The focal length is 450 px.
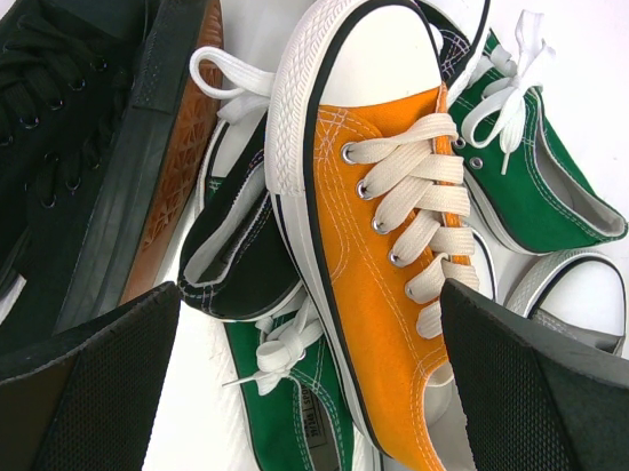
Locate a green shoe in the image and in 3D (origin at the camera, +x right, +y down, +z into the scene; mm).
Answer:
(294, 416), at (-12, 108, 264)

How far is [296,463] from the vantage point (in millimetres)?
254

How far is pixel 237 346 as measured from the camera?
27.2 centimetres

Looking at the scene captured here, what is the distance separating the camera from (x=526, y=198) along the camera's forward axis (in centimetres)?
28.9

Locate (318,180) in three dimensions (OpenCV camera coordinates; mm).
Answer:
(2, -23, 186)

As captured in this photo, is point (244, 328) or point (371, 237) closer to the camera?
point (371, 237)

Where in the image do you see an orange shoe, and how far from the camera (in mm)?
[384, 279], 202 mm

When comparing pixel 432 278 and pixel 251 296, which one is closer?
pixel 432 278

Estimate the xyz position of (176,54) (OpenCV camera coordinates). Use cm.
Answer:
(-6.7, -8.9, 21.6)

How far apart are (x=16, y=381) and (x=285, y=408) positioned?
0.214m

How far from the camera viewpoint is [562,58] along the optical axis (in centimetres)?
35.3

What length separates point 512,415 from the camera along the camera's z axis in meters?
0.094

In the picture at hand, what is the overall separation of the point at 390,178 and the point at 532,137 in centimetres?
14.4

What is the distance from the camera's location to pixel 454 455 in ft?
0.769

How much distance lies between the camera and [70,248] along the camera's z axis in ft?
0.753

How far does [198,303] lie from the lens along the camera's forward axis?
0.605 ft

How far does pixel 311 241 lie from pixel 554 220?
0.178 meters

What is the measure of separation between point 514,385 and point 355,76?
12.6 cm

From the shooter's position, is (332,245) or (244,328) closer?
(332,245)
